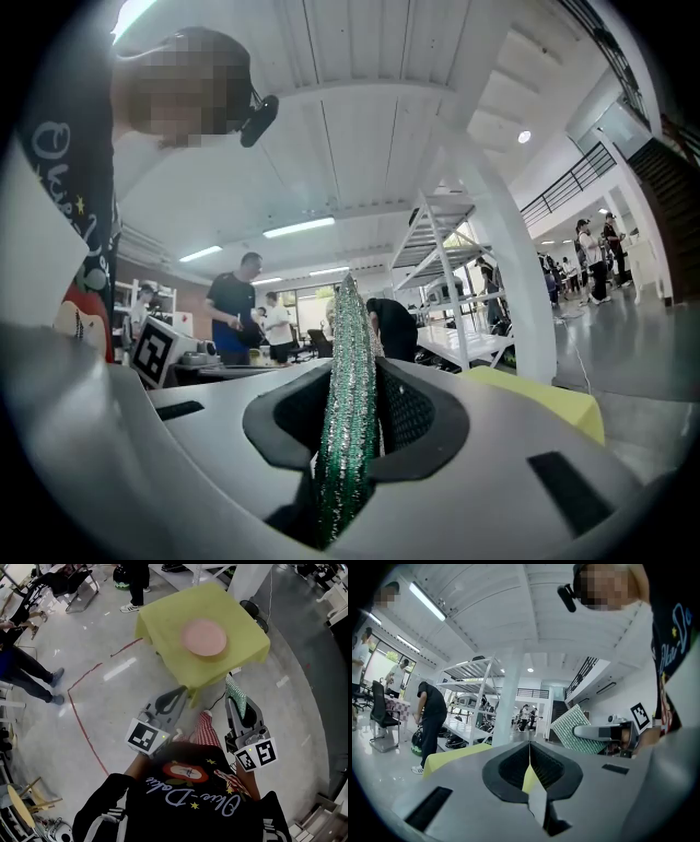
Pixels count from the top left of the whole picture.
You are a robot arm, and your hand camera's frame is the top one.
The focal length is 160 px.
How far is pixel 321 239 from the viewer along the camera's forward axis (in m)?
3.910

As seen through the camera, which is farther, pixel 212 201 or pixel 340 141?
pixel 212 201

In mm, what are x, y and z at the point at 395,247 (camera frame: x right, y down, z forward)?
(1112, -888, 4687)

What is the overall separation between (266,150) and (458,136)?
2084 mm

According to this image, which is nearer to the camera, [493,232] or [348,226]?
[493,232]

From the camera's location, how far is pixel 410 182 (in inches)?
94.40

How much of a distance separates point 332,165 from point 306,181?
17.69 inches

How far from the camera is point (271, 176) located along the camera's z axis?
73.91 inches

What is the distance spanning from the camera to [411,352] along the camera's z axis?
1439mm

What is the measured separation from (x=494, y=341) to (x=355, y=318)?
169.0cm

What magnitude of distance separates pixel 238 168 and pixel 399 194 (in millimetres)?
2483

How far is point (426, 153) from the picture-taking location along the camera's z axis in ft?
5.889

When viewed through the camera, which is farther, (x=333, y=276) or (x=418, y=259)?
(x=333, y=276)

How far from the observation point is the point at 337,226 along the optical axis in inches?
136.30

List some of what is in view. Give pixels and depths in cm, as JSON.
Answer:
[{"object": "scrubber", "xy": [350, 395], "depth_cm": 7.0}]

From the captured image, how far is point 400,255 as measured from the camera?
2.539 metres

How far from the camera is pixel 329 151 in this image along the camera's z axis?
169.7 centimetres

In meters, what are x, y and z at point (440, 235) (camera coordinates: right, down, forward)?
(0.647, -0.332, 1.190)
